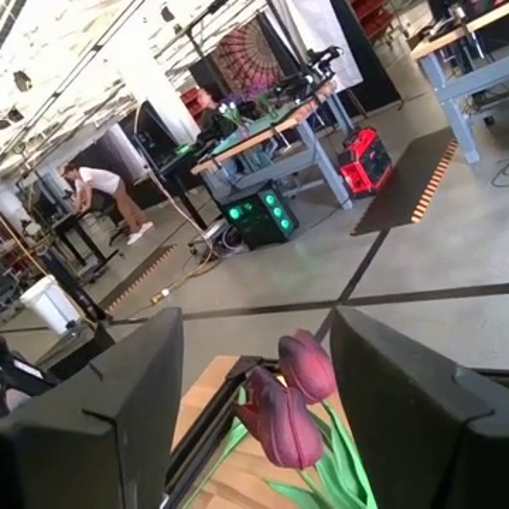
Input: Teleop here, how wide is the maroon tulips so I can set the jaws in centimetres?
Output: 3.8cm
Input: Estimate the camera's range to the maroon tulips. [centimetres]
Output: 26.1cm
